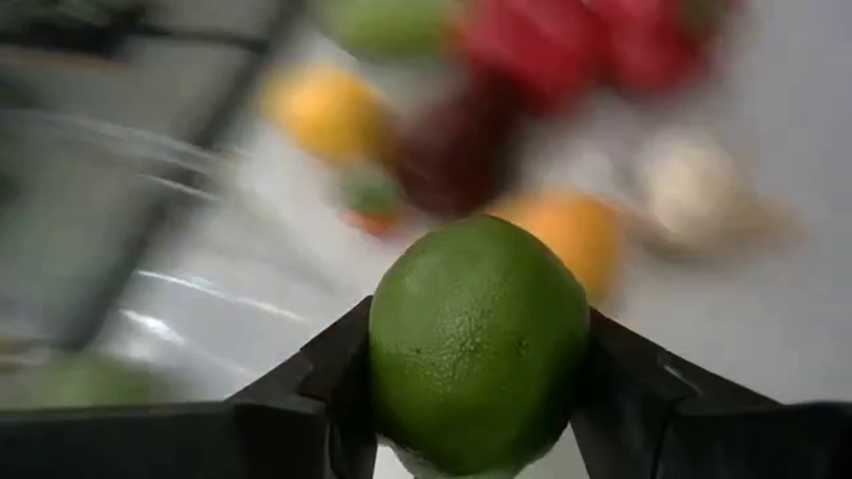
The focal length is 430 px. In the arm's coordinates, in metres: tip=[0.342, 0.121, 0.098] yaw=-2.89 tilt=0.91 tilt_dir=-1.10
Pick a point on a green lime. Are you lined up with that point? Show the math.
Green lime: at (475, 343)
Going straight down, the gripper lands at: (470, 319)
Gap right in the picture ≈ 0.007 m
Gap up in the picture ≈ -0.017 m
Picture right, in the arm's axes = (cos(yaw), sin(yaw)) = (cos(-2.89), sin(-2.89)) = (-0.969, -0.249)
Picture up, in the arm's axes = (-sin(yaw), cos(yaw)) = (0.249, -0.969)
Move = gap right · picture right + gap up · picture up = 0.007 · (-0.969, -0.249) + (-0.017) · (0.249, -0.969) = (-0.011, 0.015) m
Goal = tip + move = (0.342, 0.121) + (-0.011, 0.015) = (0.331, 0.136) m
Distance to move = √((-0.011)² + 0.015²) = 0.019 m
Lined up (within 0.02 m)? 0.019 < 0.02, so yes
